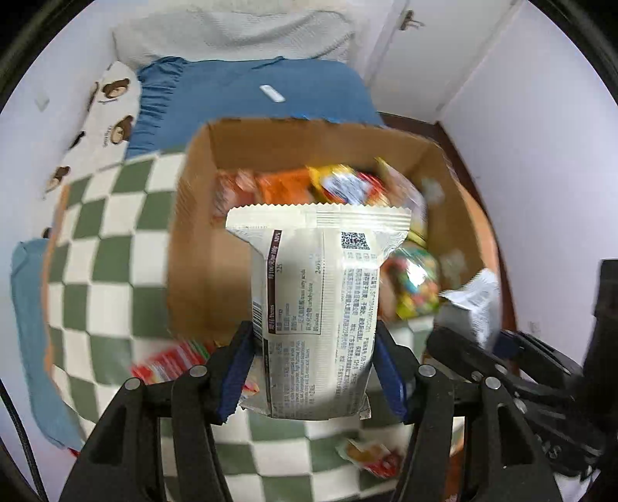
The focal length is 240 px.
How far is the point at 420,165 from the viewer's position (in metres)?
0.340

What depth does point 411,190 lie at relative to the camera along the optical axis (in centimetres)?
31.2

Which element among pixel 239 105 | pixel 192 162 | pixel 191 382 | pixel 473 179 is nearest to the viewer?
pixel 191 382

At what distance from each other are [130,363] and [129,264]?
13.8 cm

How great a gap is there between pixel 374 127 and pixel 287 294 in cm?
28.3

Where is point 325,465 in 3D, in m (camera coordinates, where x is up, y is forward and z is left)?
(-0.303, 0.255, -0.022)

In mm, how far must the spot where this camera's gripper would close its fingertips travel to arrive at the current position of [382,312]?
195

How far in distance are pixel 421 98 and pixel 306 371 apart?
89.05 inches

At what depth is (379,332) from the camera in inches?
3.94

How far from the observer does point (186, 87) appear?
834mm

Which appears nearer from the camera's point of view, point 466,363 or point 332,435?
point 466,363

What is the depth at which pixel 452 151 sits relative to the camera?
5.685ft

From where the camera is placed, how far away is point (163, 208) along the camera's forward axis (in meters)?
0.294

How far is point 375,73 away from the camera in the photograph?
1.316m

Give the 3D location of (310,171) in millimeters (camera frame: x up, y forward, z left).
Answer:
(134, 341, -1)

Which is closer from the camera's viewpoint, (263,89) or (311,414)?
(311,414)

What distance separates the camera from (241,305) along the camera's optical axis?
0.276 meters

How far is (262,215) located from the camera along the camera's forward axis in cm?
10.4

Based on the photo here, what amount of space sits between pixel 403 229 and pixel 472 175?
2161 mm

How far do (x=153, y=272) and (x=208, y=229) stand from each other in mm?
96

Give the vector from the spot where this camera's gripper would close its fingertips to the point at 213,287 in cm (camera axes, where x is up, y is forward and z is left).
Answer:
(0.1, 14.8, 12.0)

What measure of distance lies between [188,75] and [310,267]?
141.2 cm

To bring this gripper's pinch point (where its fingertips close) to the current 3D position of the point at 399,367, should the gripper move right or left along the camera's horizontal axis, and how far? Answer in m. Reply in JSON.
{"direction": "right", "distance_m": 0.034}

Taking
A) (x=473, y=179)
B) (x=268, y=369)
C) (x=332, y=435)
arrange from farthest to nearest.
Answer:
(x=473, y=179)
(x=332, y=435)
(x=268, y=369)

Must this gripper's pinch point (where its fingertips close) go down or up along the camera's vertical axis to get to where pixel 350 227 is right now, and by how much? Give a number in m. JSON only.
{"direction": "up", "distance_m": 0.049}

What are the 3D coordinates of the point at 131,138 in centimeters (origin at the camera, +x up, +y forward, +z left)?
(52.4, 70.3, 76.2)

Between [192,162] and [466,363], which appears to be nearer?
[466,363]
